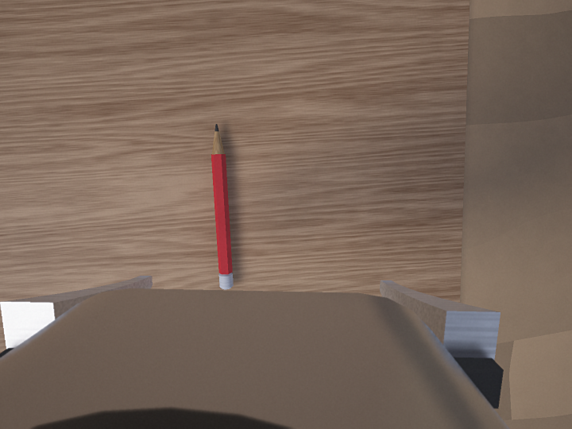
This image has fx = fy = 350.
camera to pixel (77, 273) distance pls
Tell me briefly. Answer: Around 7.8 inches.
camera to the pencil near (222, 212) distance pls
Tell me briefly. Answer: Around 7.4 inches.
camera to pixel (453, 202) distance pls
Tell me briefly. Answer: Around 7.8 inches.
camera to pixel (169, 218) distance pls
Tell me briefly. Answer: Around 7.6 inches.
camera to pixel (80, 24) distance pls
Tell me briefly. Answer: Around 6.9 inches.
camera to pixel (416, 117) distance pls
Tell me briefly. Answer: Around 7.4 inches.
